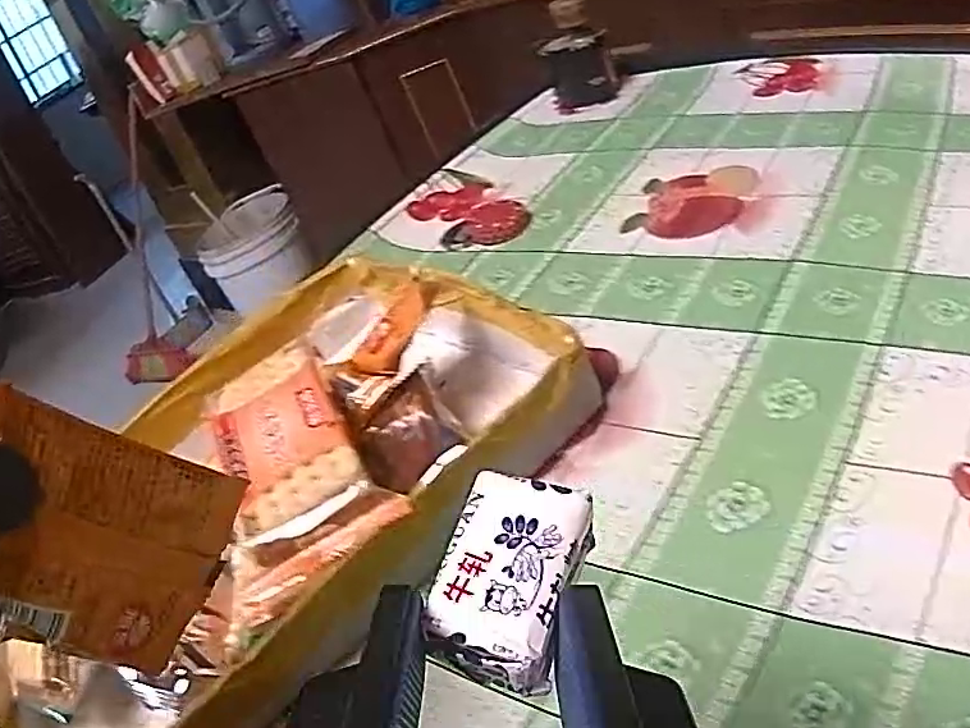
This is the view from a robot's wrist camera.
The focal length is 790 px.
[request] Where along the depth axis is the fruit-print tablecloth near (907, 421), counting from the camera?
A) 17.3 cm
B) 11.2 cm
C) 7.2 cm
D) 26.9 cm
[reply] D) 26.9 cm
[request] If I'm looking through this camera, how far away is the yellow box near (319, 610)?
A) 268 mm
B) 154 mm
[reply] A) 268 mm
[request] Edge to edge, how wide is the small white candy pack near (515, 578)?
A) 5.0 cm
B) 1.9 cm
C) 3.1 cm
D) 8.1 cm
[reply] B) 1.9 cm
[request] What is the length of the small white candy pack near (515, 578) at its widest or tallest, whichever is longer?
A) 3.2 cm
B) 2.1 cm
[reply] A) 3.2 cm
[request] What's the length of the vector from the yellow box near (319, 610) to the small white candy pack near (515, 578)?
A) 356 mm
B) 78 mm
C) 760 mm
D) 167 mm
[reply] D) 167 mm
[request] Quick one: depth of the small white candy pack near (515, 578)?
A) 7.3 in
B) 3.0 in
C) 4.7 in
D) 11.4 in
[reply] C) 4.7 in
